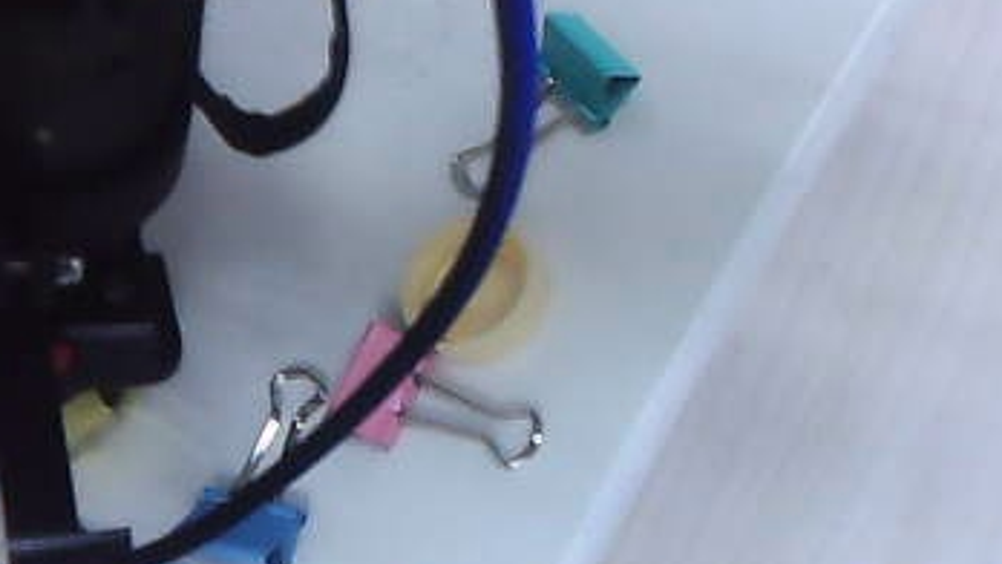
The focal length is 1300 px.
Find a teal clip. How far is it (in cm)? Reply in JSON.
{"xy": [585, 67], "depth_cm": 31.7}
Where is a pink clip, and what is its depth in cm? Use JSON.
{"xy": [381, 433], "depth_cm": 30.4}
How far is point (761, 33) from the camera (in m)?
0.323
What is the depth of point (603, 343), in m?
0.305
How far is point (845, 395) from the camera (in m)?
0.349
